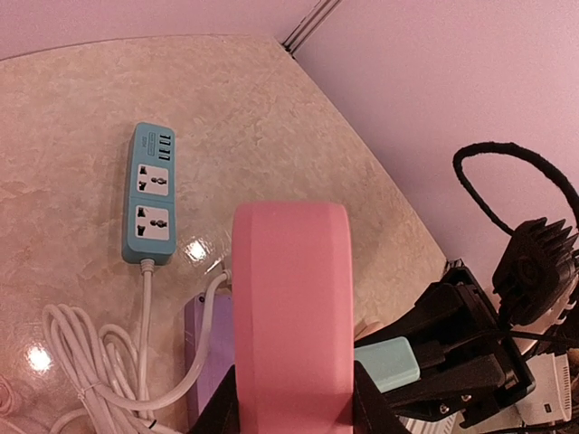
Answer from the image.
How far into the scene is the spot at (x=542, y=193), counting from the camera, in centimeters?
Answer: 58.3cm
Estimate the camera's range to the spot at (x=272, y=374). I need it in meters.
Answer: 0.073m
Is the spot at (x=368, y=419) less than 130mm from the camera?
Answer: Yes
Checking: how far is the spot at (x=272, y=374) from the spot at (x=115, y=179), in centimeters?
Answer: 31.2cm
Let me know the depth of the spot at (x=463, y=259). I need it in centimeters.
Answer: 76.7cm
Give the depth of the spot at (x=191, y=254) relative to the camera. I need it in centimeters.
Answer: 33.0cm
